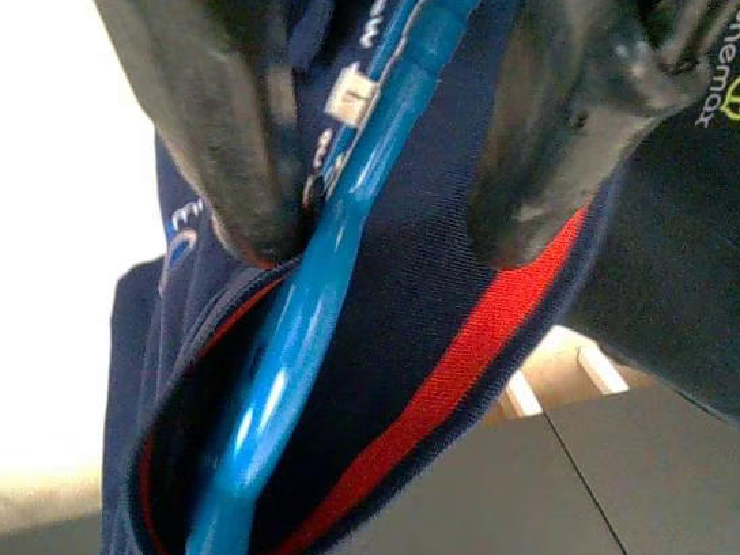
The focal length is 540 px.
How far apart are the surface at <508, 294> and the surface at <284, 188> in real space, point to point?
Approximately 5.5 cm.
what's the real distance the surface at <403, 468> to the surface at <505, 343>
They're about 3.2 cm apart.
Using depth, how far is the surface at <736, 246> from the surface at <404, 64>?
~26.2 cm
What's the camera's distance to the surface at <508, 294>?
Roughly 11.1 cm from the viewpoint.
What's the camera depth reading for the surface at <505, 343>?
Roughly 11.0 cm.
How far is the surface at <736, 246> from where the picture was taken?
Depth: 27.8 cm.
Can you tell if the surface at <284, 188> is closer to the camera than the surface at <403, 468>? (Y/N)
Y.
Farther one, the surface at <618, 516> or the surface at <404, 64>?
Farther: the surface at <618, 516>
